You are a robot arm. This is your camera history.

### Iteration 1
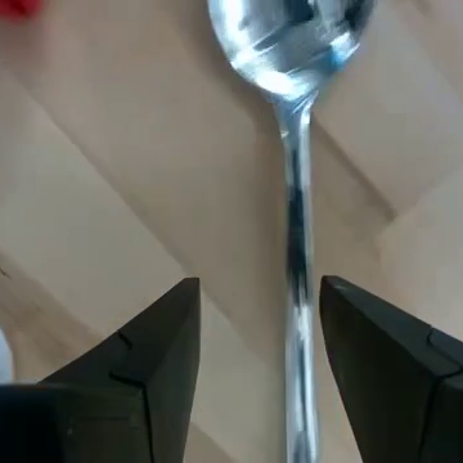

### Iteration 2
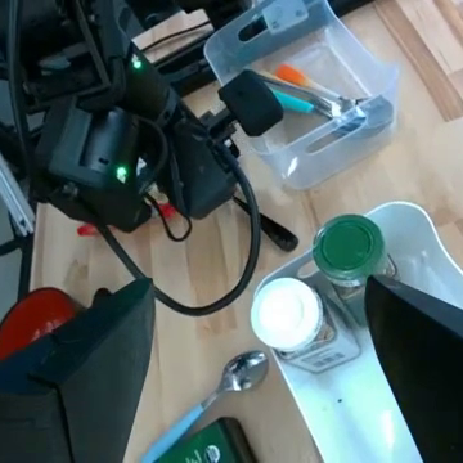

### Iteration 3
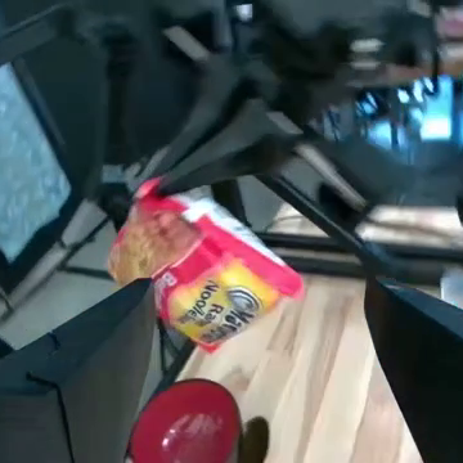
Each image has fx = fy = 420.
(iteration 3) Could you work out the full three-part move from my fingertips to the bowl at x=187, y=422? To get to the bowl at x=187, y=422: 57 millimetres left, 298 millimetres down and 251 millimetres forward.
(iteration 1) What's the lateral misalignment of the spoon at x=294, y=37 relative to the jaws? Looks like 6 millimetres right.
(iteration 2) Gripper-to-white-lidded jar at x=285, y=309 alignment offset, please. About 24 millimetres right and 82 millimetres down.
